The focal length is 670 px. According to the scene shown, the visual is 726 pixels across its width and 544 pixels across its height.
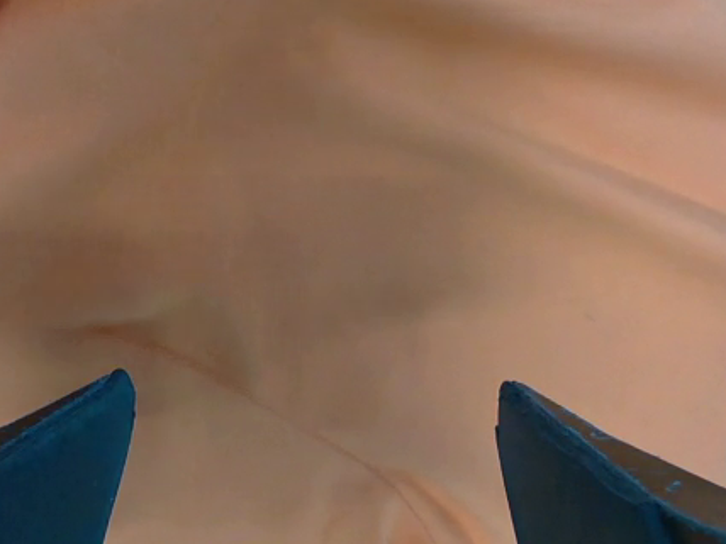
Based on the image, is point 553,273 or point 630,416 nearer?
point 553,273

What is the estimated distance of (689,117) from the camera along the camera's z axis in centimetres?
22.0

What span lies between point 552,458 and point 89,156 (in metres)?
0.116

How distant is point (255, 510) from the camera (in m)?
0.201

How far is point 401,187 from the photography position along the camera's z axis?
18.5 cm

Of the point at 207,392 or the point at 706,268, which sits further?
the point at 706,268

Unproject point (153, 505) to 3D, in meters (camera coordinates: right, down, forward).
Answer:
(-0.061, 0.068, 0.185)

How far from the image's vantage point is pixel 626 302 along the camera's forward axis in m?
0.238

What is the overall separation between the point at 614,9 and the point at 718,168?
0.075 meters

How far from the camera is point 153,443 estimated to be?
0.586ft

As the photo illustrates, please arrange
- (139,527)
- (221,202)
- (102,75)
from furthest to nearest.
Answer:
(139,527) > (221,202) > (102,75)

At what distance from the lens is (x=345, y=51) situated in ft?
0.543

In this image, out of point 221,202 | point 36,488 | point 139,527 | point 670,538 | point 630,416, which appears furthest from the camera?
point 630,416

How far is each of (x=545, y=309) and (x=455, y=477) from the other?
0.067m

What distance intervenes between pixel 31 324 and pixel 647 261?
0.643 feet

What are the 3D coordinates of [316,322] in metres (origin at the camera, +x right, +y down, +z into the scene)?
(-0.013, 0.015, 0.188)

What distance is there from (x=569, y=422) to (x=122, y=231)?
0.108 meters

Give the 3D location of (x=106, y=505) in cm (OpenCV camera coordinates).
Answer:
(-5.2, 4.7, 12.9)

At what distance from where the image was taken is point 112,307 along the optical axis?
162mm

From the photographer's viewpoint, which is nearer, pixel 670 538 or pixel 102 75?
pixel 670 538

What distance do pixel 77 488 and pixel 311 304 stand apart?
85 millimetres

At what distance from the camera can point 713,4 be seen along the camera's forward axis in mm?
209

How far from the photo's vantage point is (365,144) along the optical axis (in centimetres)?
17.6
